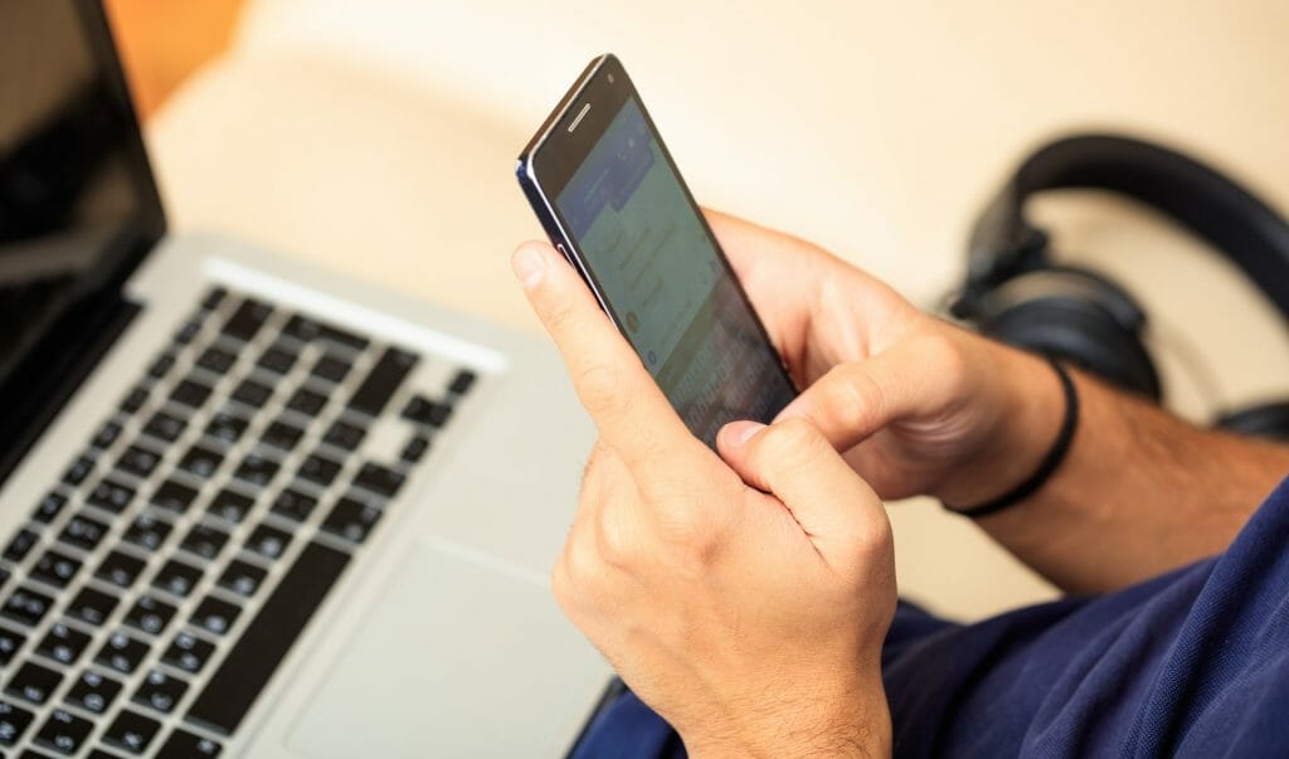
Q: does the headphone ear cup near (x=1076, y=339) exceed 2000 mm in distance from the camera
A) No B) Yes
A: A) No
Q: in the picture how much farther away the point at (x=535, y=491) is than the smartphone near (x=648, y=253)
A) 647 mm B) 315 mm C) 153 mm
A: C) 153 mm
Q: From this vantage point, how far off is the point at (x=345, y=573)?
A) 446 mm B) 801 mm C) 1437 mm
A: B) 801 mm
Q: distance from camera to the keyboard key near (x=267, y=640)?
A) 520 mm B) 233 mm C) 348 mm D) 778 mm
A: D) 778 mm
